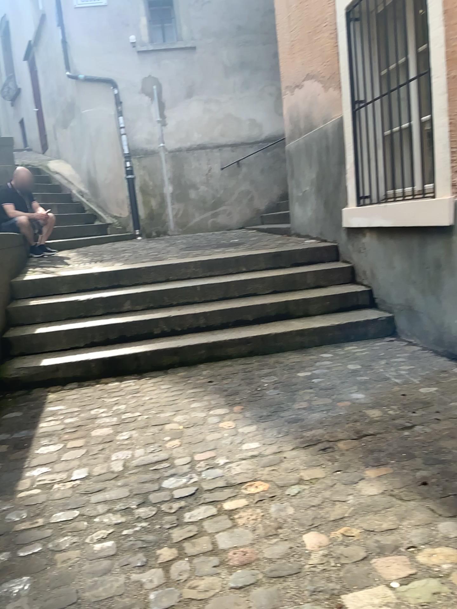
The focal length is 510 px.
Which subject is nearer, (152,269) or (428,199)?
(428,199)

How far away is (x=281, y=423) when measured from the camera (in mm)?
2318

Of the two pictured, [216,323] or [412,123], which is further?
[216,323]

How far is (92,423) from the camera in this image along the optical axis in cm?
251

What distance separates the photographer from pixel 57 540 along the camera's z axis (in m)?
1.59

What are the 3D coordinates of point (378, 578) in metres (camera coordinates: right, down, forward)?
(0.38, 0.71, 1.29)

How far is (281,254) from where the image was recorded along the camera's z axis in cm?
441

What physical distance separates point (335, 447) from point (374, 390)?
676 mm

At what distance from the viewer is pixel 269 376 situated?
2.98 meters

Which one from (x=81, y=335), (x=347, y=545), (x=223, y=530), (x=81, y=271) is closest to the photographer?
(x=347, y=545)

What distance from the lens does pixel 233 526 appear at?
1572 mm

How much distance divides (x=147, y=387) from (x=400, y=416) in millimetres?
1420

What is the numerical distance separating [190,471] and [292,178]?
137 inches

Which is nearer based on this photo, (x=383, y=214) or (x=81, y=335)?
(x=383, y=214)

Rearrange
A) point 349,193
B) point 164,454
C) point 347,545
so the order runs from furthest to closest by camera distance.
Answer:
1. point 349,193
2. point 164,454
3. point 347,545

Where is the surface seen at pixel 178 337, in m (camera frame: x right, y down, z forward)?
(-0.34, 0.28, 3.51)

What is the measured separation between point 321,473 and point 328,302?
2174 mm

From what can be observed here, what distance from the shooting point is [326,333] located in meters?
3.66

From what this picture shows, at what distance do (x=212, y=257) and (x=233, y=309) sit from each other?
761 millimetres

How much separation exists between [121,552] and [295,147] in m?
3.90

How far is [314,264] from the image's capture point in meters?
4.28

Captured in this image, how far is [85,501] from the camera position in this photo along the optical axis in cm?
180

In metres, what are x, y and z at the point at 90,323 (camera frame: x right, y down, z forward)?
(-0.98, 0.18, 3.64)
